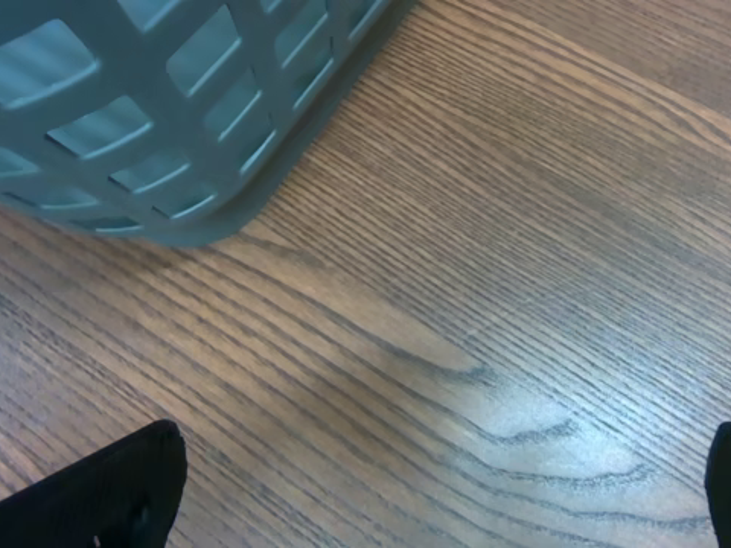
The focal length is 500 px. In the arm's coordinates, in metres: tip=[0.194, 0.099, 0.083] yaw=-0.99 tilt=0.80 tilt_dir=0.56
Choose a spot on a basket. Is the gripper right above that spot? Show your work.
Basket: at (66, 111)
Going straight down, the gripper lands at: (431, 450)
Offset right in the picture ≈ -0.078 m
Offset up in the picture ≈ 0.067 m
Picture right, in the arm's axes = (cos(yaw), sin(yaw)) = (cos(-0.99), sin(-0.99)) = (0.549, -0.836)
Picture up, in the arm's axes = (-sin(yaw), cos(yaw)) = (0.836, 0.549)
Move = offset right * picture right + offset up * picture up = -0.078 * (0.549, -0.836) + 0.067 * (0.836, 0.549) = (0.013, 0.102) m
Target = tip + move = (0.194, 0.099) + (0.013, 0.102) = (0.207, 0.201) m
Distance to move = sqrt(0.013^2 + 0.102^2) = 0.103 m
Lined up (within 0.02 m)? 0.103 >= 0.02, so no
